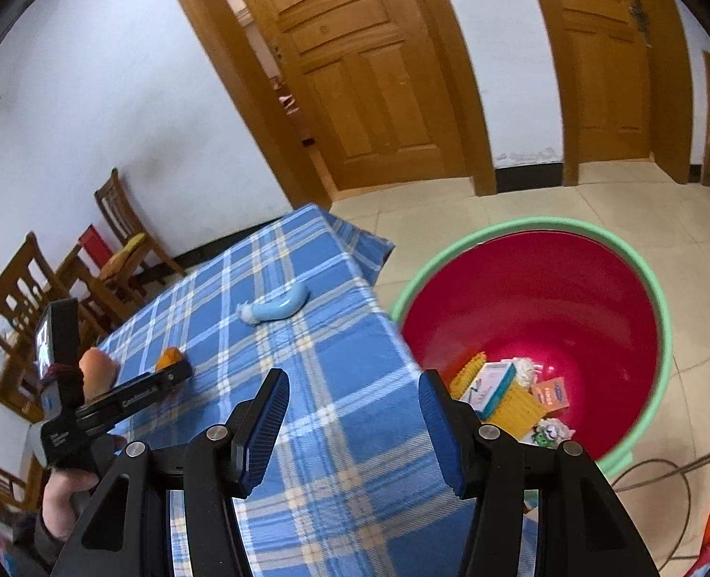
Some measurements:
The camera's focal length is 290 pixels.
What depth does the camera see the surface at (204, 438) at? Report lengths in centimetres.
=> 6.8 cm
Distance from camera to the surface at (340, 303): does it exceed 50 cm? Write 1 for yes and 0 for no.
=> 0
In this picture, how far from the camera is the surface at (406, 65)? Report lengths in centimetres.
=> 103.8 cm
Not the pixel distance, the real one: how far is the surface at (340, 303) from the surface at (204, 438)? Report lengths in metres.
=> 0.187 m
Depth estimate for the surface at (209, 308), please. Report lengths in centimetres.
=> 32.7 cm
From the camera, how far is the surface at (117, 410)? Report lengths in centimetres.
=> 13.8 cm
